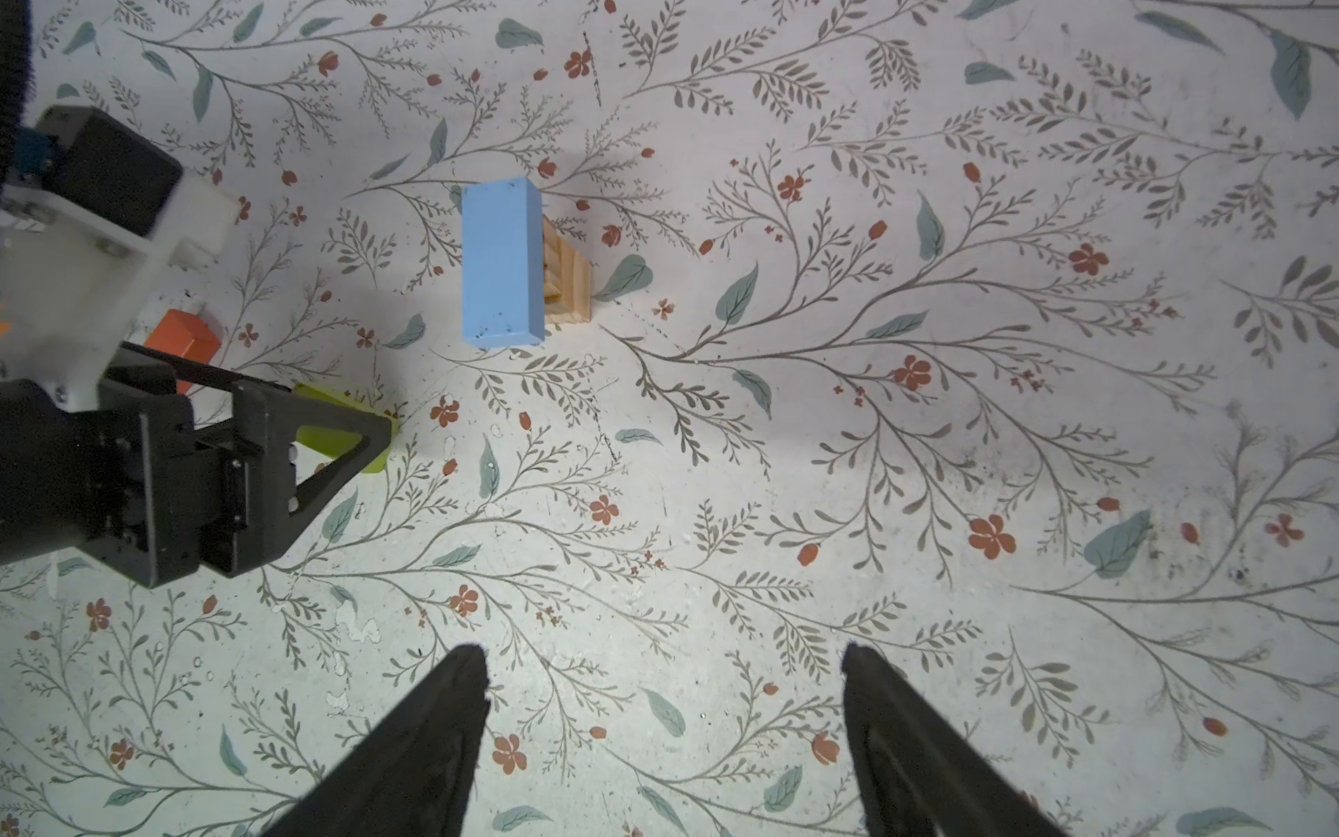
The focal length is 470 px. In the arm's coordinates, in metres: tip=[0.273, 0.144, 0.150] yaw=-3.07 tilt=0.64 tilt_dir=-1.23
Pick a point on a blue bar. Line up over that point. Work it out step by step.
Blue bar: pixel (501, 261)
Where the gripper would land: (716, 562)
Gap right in the image ≈ -0.074 m
Gap up in the image ≈ 0.117 m
Image right, in the arm's axes = (cos(yaw), sin(yaw)) = (cos(-3.07), sin(-3.07)) = (-0.997, -0.072)
Image up, in the arm's axes = (-sin(yaw), cos(yaw)) = (0.072, -0.997)
Move = gap right × image right + gap up × image up = -0.074 × (-0.997, -0.072) + 0.117 × (0.072, -0.997) = (0.082, -0.111) m
New position = tip + move = (0.273, 0.144) + (0.082, -0.111) = (0.355, 0.033) m
Length of the move = √(0.082² + (-0.111)²) = 0.138 m
Already lined up (within 0.02 m)? 0.138 ≥ 0.02, so no
